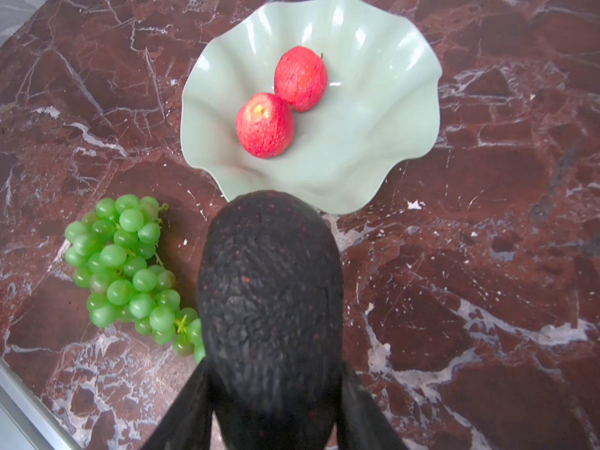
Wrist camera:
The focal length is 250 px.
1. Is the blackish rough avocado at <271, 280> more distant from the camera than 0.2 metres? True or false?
false
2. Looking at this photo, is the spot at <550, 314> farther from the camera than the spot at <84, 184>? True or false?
false
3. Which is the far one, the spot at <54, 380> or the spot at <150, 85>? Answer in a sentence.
As for the spot at <54, 380> and the spot at <150, 85>, the farther away is the spot at <150, 85>.
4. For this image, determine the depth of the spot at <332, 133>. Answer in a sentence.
The estimated depth of the spot at <332, 133> from the camera is 0.276 metres.
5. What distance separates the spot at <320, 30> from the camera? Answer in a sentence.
The z-distance from the camera to the spot at <320, 30> is 0.271 metres.
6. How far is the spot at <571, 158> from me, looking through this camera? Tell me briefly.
The depth of the spot at <571, 158> is 0.260 metres.
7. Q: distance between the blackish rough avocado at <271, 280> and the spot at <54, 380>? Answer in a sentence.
The spot at <54, 380> lies at a distance from the blackish rough avocado at <271, 280> of about 0.281 metres.
